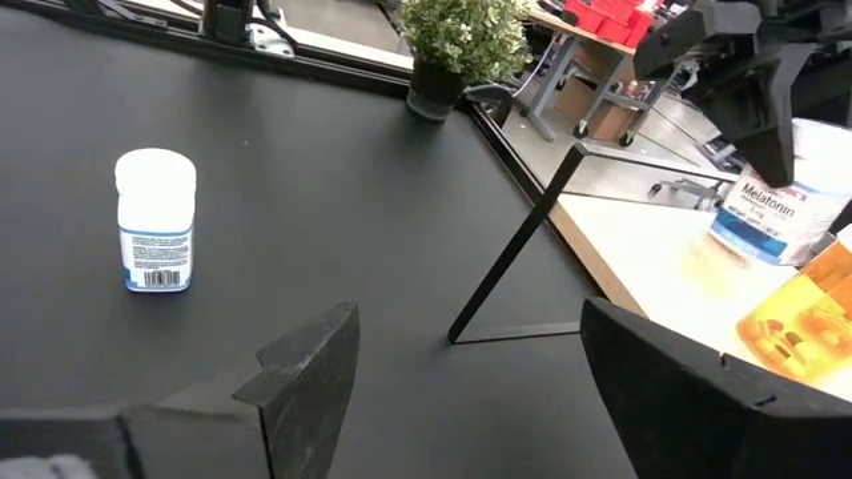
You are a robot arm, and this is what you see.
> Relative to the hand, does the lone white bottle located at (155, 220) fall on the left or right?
left
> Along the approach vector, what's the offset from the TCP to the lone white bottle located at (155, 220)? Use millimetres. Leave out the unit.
136
